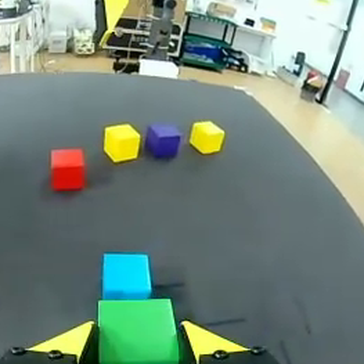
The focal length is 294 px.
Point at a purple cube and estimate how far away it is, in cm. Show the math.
Pixel: (163, 140)
Opposite edges: (161, 159), (164, 124)
Size in the image = sqrt((164 - 161)^2 + (159 - 124)^2) = 35 px
Physical size: about 4.2 cm
Depth = focal length * physical size / size in the image = 294 * 4.2 / 35 = 35.3 cm
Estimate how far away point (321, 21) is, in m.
3.197
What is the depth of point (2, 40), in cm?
283.2
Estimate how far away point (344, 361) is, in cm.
18.3
